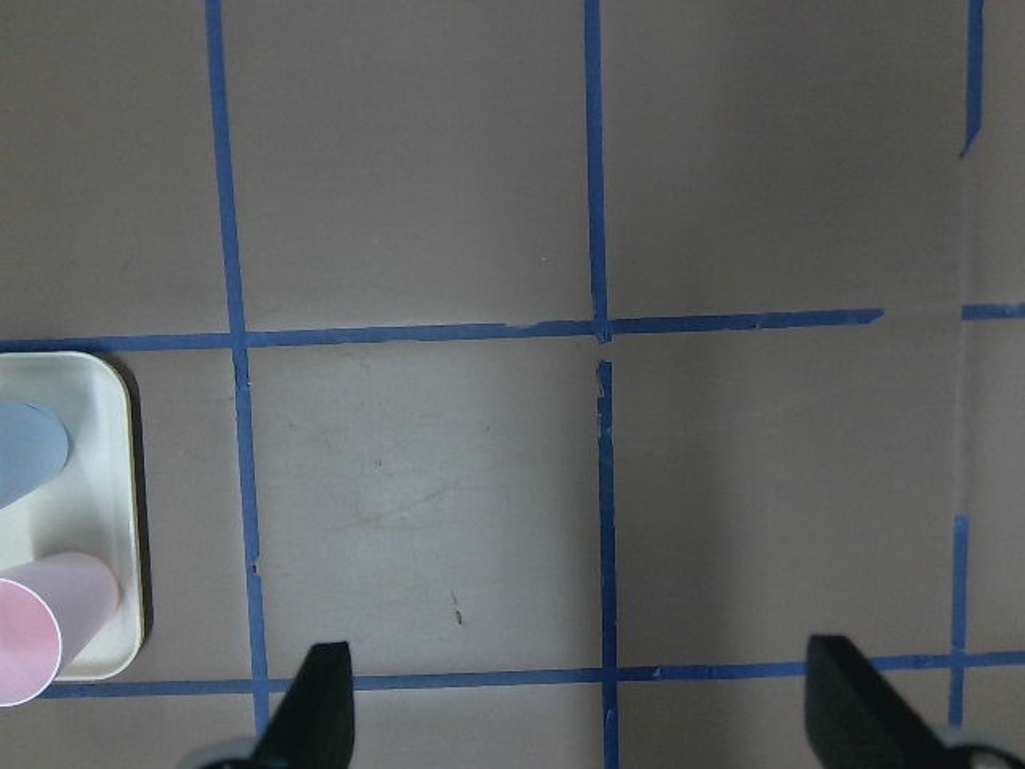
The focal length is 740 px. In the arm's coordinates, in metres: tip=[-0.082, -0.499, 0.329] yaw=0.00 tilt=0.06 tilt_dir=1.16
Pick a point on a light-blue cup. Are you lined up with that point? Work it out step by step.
Light-blue cup: at (34, 436)
Going straight down, the gripper lands at: (527, 445)
Gap right in the picture ≈ -0.306 m
Gap up in the picture ≈ 0.019 m
Picture right, in the arm's axes = (cos(yaw), sin(yaw)) = (cos(0.00), sin(0.00)) = (1.000, 0.000)
Picture up, in the arm's axes = (-sin(yaw), cos(yaw)) = (0.000, 1.000)
Move = gap right × picture right + gap up × picture up = -0.306 × (1.000, 0.000) + 0.019 × (0.000, 1.000) = (-0.306, 0.019) m
Goal = tip + move = (-0.082, -0.499) + (-0.306, 0.019) = (-0.388, -0.480) m
Length of the move = √((-0.306)² + 0.019²) = 0.307 m
Lined up (within 0.02 m)? 0.307 ≥ 0.02, so no
